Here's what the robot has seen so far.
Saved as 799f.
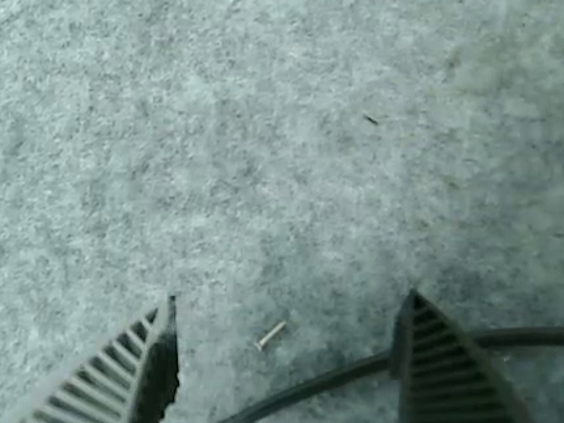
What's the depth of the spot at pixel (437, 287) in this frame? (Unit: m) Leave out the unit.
0.141
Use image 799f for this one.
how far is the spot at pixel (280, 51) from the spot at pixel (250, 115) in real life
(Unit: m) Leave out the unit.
0.019
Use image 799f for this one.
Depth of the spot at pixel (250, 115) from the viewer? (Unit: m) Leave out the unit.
0.155
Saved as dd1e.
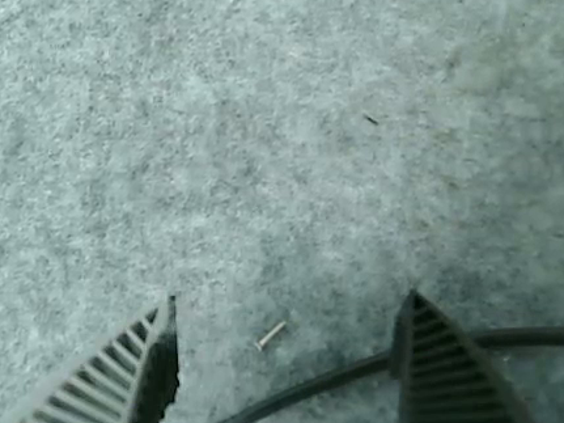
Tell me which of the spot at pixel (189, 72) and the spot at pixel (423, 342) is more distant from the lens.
spot at pixel (189, 72)
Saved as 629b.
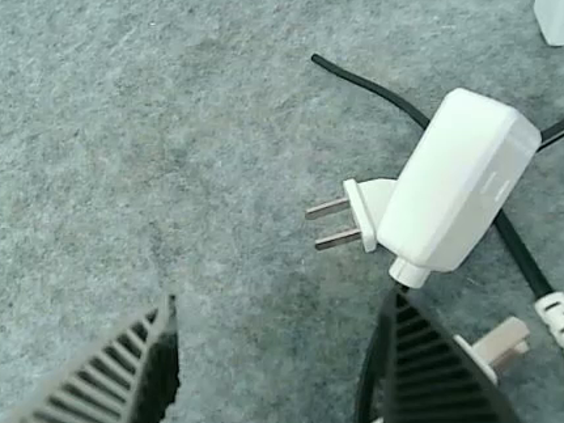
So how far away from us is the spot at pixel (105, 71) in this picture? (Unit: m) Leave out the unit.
0.272
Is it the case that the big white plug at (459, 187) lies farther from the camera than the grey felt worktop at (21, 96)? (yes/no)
no
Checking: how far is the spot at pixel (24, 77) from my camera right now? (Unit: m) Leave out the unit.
0.286
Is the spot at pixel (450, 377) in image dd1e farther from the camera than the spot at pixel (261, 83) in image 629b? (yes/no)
no
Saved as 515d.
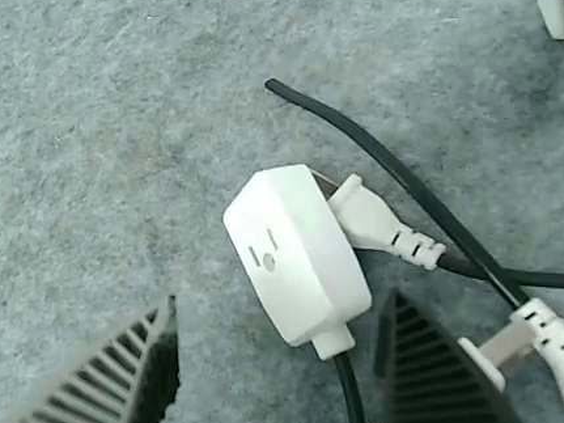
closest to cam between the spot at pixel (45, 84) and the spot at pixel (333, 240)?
spot at pixel (333, 240)
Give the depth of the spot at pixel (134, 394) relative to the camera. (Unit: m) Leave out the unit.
0.091
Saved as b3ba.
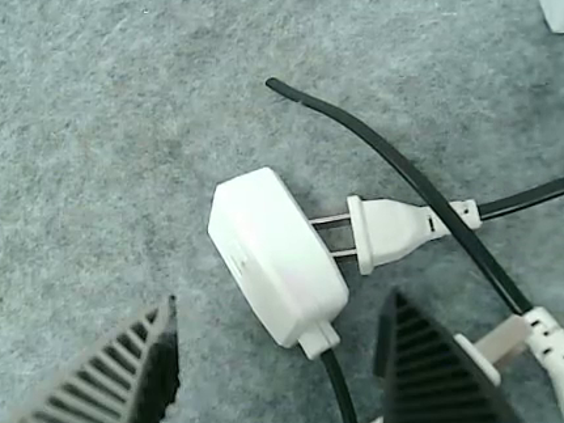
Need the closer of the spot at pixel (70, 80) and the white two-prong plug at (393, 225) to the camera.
white two-prong plug at (393, 225)
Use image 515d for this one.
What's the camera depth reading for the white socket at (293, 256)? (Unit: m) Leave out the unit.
0.173
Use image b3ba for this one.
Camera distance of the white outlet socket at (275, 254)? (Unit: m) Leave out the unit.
0.171
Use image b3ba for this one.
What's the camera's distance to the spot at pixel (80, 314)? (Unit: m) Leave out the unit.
0.209
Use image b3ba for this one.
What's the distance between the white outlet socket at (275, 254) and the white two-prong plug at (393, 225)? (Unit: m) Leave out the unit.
0.040
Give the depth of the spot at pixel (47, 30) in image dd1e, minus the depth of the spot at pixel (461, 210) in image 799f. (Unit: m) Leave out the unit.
0.046
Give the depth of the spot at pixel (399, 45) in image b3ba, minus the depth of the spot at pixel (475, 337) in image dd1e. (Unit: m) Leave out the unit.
0.084
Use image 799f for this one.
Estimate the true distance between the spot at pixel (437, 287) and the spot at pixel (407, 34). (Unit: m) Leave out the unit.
0.064
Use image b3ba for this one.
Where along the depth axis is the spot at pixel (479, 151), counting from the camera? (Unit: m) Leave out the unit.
0.199
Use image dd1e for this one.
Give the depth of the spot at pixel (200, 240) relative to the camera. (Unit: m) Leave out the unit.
0.161
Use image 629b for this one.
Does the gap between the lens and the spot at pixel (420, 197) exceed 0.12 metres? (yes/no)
yes
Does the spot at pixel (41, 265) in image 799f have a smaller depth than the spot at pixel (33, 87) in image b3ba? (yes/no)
yes
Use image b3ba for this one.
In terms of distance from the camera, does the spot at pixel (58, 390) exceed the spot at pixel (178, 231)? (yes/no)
no
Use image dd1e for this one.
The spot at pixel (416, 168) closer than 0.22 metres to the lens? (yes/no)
yes
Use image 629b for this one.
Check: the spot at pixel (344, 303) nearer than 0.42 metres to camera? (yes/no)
yes
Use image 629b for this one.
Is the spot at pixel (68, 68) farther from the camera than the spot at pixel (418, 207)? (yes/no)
yes
